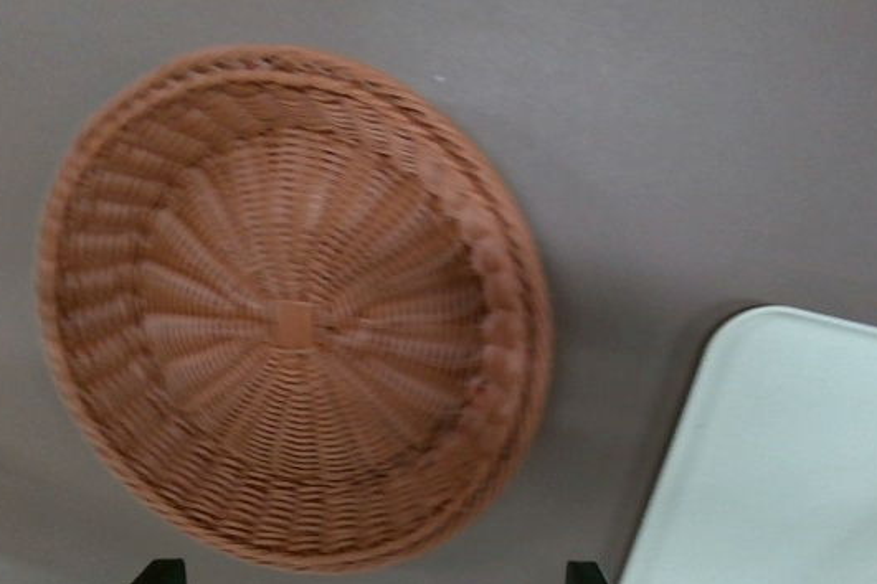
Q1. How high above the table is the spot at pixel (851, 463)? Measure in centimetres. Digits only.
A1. 0.0

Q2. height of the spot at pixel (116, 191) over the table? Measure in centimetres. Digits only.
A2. 3.6

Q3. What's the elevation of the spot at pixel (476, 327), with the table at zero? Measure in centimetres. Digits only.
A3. 1.6

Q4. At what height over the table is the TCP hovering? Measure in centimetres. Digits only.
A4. 23.3

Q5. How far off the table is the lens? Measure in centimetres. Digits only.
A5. 36.8

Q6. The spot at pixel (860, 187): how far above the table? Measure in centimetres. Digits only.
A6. 0.0

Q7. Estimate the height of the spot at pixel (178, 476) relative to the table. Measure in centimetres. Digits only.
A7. 3.8

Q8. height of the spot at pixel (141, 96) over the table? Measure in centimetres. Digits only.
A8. 5.7

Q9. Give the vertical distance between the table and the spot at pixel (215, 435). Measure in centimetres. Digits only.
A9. 1.5

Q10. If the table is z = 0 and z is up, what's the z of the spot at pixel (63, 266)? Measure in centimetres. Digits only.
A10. 5.1

